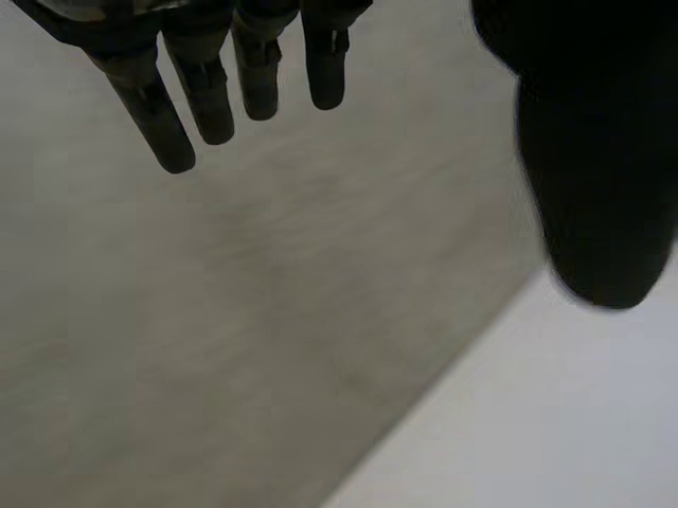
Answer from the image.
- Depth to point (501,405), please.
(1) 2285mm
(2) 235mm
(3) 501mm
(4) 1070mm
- (3)
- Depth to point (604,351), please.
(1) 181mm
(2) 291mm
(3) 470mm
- (3)
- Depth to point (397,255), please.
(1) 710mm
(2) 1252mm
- (1)
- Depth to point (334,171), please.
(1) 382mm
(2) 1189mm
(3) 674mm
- (3)
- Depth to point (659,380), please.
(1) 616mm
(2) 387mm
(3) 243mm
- (2)
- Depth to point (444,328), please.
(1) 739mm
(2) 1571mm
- (1)
